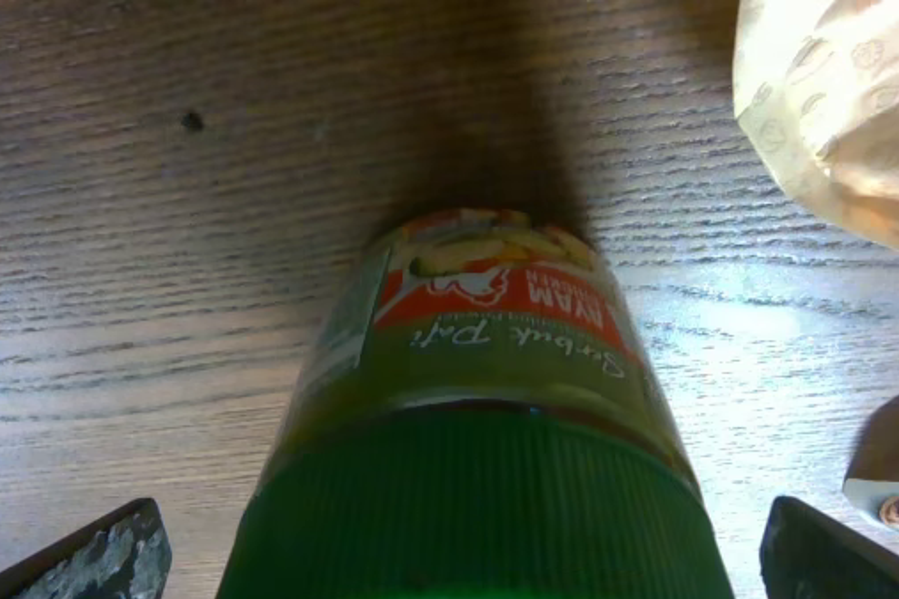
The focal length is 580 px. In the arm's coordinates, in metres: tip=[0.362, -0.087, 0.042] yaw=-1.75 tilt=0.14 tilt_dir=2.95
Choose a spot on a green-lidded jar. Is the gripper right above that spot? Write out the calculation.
Green-lidded jar: at (476, 505)
Spot straight below the gripper: (469, 346)
Error right in the image: about 0.001 m
Error up in the image: about 0.036 m (measured in the arm's xy plane; from this camera angle, the point appears below the landing spot)
Image right, in the arm's axes = (cos(yaw), sin(yaw)) = (cos(-1.75), sin(-1.75)) = (-0.178, -0.984)
Image up, in the arm's axes = (-sin(yaw), cos(yaw)) = (0.984, -0.178)
Move = error right * image right + error up * image up = 0.001 * (-0.178, -0.984) + 0.036 * (0.984, -0.178) = (0.035, -0.007) m
Goal = tip + move = (0.362, -0.087) + (0.035, -0.007) = (0.397, -0.094) m
Length of the move = sqrt(0.035^2 + (-0.007)^2) = 0.036 m
Lined up (within 0.02 m)? 0.036 >= 0.02, so no
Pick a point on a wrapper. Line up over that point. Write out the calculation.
Wrapper: at (889, 85)
Spot straight below the gripper: (469, 346)
Error right in the image: about 0.061 m
Error up in the image: about 0.064 m
Image right, in the arm's axes = (cos(yaw), sin(yaw)) = (cos(-1.75), sin(-1.75)) = (-0.178, -0.984)
Image up, in the arm's axes = (-sin(yaw), cos(yaw)) = (0.984, -0.178)
Move = error right * image right + error up * image up = 0.061 * (-0.178, -0.984) + 0.064 * (0.984, -0.178) = (0.052, -0.071) m
Goal = tip + move = (0.362, -0.087) + (0.052, -0.071) = (0.414, -0.158) m
Length of the move = sqrt(0.052^2 + (-0.071)^2) = 0.088 m
Lined up already (within 0.02 m)? 0.088 >= 0.02, so no
